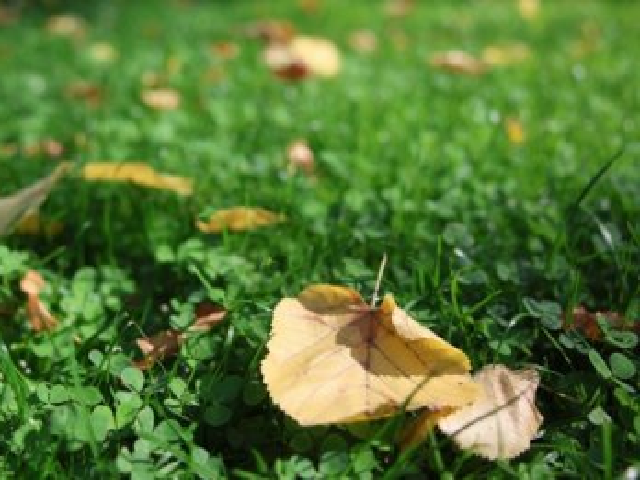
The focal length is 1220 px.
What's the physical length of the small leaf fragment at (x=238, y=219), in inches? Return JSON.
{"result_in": 1.5}
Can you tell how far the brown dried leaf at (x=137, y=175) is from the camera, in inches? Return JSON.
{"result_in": 22.5}
